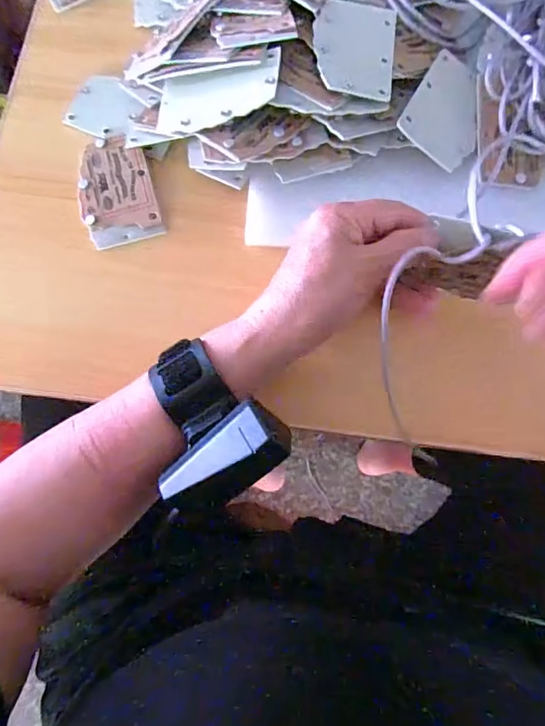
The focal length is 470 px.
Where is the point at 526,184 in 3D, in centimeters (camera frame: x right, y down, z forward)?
(17.8, -12.5, 32.9)

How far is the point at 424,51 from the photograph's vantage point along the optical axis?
344 millimetres

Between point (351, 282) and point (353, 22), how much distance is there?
20.7 cm

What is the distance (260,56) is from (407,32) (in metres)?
0.119

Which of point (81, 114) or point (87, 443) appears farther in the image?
point (81, 114)

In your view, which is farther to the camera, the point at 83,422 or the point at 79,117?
the point at 79,117

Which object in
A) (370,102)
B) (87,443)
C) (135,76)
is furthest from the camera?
(135,76)

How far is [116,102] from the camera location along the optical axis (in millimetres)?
358

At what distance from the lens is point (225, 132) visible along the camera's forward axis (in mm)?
315

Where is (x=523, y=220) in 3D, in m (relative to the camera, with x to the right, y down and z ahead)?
(0.174, -0.099, 0.327)

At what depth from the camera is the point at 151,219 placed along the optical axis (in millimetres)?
340

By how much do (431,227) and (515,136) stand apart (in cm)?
11.8

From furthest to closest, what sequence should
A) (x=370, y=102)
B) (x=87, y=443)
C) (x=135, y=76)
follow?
1. (x=135, y=76)
2. (x=370, y=102)
3. (x=87, y=443)

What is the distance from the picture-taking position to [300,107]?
30.6cm

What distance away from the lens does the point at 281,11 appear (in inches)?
12.75

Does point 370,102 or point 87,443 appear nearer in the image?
point 87,443

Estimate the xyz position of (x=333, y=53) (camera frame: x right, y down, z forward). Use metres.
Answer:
(0.041, -0.209, 0.317)

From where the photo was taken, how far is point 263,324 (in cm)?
25.9

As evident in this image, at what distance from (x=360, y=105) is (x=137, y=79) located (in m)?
0.163

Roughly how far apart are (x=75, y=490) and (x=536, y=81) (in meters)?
0.396

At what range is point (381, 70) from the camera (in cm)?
31.5

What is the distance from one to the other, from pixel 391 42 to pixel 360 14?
0.033 metres

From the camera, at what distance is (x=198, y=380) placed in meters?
0.255
